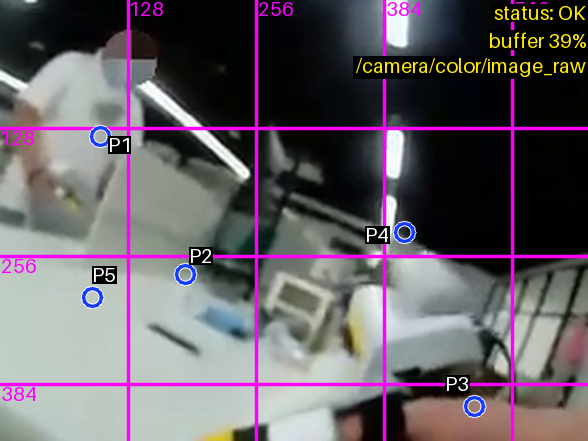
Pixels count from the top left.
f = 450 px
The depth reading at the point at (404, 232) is 23 feet.
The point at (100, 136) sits 5 feet from the camera.
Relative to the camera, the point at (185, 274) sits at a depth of 6 feet.
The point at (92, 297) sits 3 feet from the camera.
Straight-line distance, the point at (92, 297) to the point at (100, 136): 3 feet.
